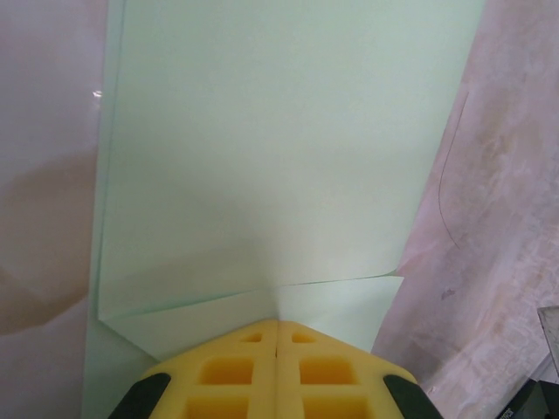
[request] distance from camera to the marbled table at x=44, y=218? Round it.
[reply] 5 centimetres or so.
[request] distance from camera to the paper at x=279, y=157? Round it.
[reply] 8 centimetres or so.
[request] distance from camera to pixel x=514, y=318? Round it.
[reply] 26 centimetres or so.
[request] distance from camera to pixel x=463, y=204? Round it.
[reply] 14 centimetres or so.
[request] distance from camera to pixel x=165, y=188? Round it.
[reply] 6 centimetres or so.
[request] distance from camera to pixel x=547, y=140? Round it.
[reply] 18 centimetres or so.
